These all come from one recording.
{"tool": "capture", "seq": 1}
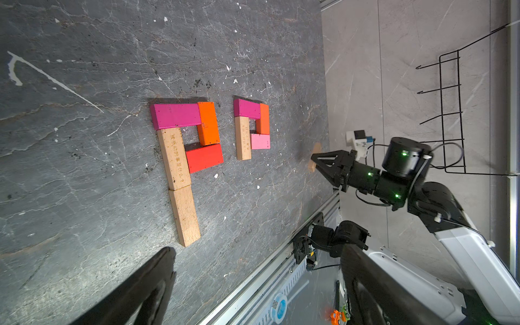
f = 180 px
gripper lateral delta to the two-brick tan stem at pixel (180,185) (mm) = 102 to the left
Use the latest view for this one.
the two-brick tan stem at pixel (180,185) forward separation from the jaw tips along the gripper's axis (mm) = 131
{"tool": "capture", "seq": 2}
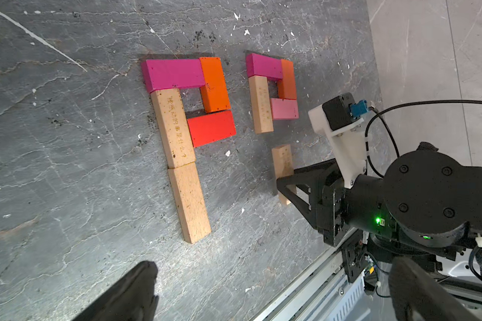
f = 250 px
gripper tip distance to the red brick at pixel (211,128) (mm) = 209
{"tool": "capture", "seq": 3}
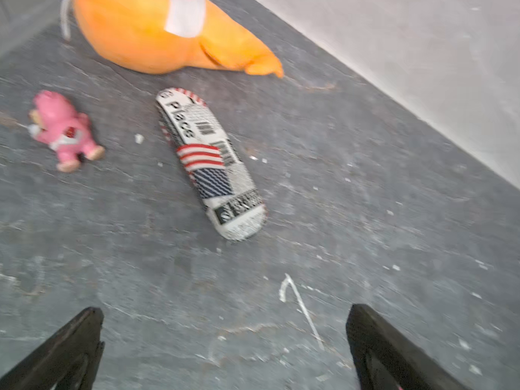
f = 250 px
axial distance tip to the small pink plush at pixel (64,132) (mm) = 138
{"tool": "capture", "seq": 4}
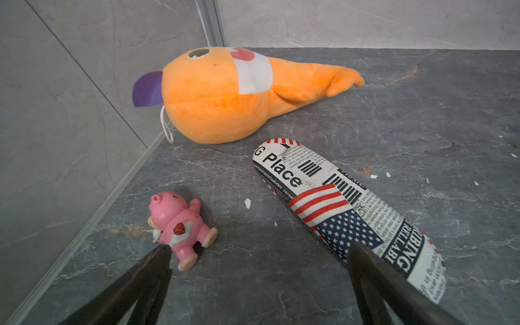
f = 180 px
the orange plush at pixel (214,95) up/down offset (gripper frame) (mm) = 60 up
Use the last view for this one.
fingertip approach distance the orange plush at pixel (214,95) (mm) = 104
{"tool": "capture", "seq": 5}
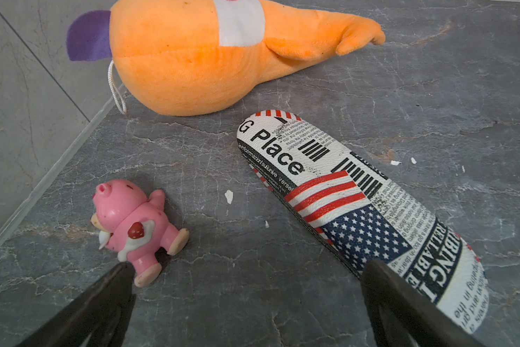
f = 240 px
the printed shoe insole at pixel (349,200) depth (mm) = 132
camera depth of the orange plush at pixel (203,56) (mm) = 153
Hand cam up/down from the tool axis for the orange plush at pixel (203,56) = up
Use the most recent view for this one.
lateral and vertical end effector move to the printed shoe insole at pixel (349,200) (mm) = 57 to the right, 4 up
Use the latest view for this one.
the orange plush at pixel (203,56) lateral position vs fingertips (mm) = 28 to the left
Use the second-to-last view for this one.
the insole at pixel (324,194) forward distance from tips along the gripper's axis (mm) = 52
